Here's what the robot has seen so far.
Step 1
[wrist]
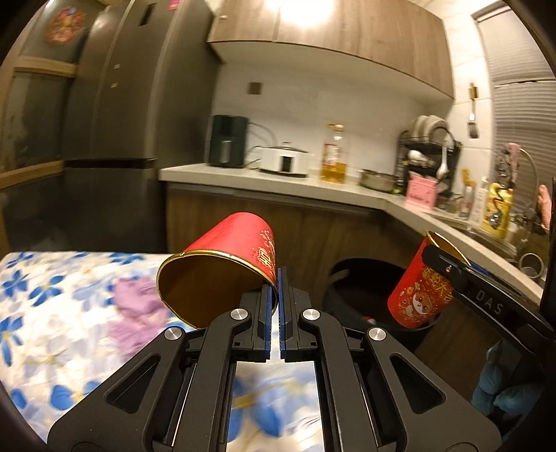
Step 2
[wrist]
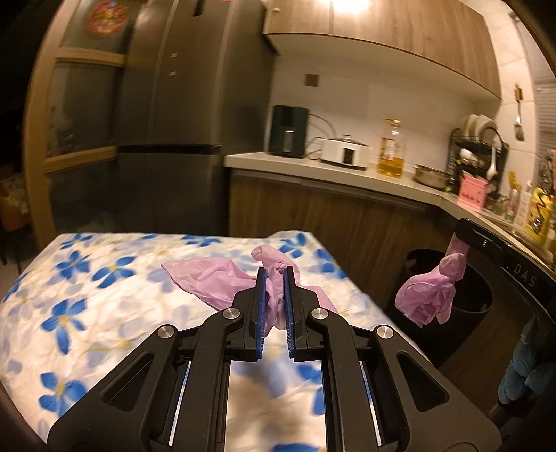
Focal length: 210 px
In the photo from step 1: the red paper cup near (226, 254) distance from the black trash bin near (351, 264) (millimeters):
378
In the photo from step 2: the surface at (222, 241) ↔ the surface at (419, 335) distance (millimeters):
470
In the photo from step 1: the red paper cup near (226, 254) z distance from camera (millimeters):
101
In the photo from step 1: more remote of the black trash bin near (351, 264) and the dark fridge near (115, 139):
dark fridge
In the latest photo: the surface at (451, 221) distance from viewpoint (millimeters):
624
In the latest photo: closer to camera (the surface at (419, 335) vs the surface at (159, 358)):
surface at (159, 358)
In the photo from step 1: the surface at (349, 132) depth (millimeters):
1276
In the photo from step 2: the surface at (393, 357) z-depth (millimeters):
52
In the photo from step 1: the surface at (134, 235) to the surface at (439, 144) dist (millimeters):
1644
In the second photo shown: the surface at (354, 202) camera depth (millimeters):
853
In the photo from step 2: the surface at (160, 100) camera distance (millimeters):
766
